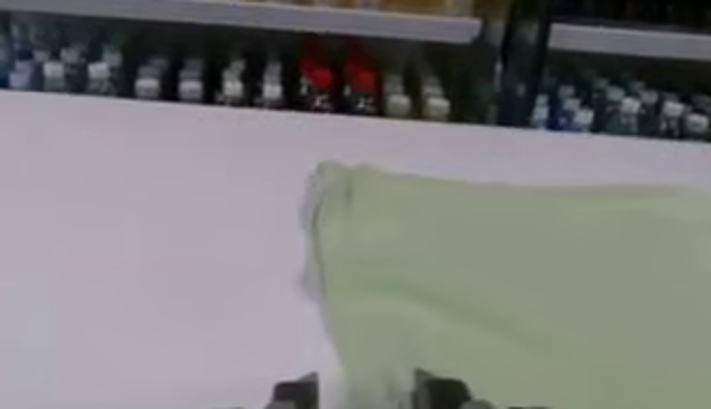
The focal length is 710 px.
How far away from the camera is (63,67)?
117.3 cm

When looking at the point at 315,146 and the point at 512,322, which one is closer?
the point at 512,322

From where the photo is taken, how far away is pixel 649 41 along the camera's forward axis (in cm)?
122.4

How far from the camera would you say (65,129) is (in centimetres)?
42.7

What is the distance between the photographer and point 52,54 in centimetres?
129.2

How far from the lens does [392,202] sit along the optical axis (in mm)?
388

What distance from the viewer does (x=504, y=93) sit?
115.8cm

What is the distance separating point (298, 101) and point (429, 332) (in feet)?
3.28

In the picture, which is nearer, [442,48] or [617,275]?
[617,275]

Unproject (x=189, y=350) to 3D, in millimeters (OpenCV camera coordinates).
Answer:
(-63, 55, 263)

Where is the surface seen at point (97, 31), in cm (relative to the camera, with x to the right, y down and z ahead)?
(-50.5, -33.8, 136.6)

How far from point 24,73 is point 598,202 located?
42.27 inches

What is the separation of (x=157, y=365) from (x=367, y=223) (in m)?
0.14

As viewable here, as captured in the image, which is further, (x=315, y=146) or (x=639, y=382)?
(x=315, y=146)

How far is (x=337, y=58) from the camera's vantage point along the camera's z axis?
51.79 inches

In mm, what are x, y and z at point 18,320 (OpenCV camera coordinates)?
(-130, 45, 266)

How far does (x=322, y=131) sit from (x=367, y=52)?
920 mm

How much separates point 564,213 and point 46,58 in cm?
113.3

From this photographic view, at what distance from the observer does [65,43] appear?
1.33 m

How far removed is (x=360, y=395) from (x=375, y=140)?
0.23 metres

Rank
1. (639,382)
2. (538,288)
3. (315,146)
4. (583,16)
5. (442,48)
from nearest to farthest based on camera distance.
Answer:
(639,382)
(538,288)
(315,146)
(583,16)
(442,48)

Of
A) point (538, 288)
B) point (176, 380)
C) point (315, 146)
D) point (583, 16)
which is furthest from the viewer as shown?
point (583, 16)

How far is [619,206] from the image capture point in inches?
16.28
